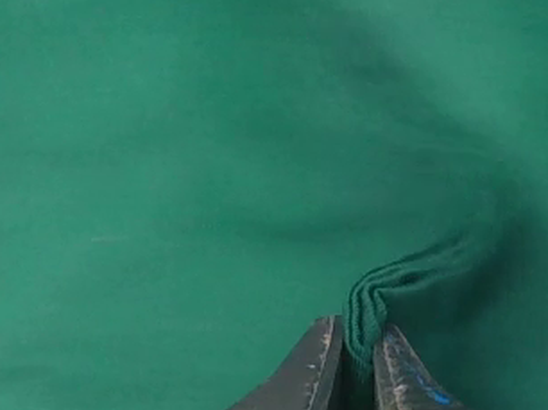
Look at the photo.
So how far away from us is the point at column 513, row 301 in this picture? Around 6.8 in.
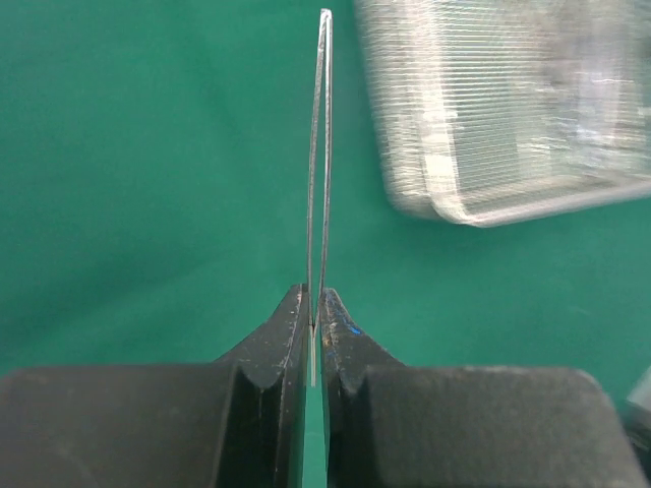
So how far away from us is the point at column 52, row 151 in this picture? Around 9.8 in.
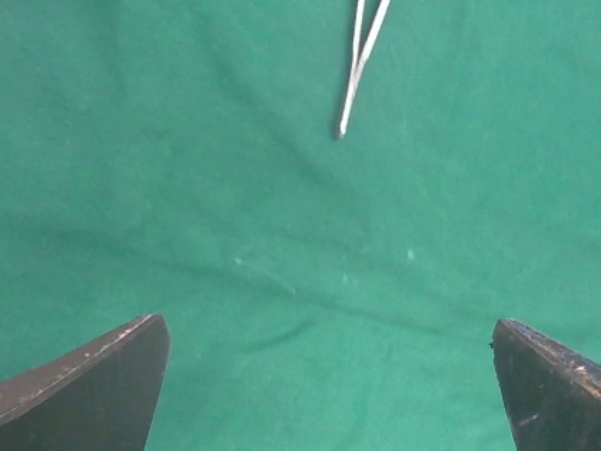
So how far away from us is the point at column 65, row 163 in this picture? Around 9.3 in.
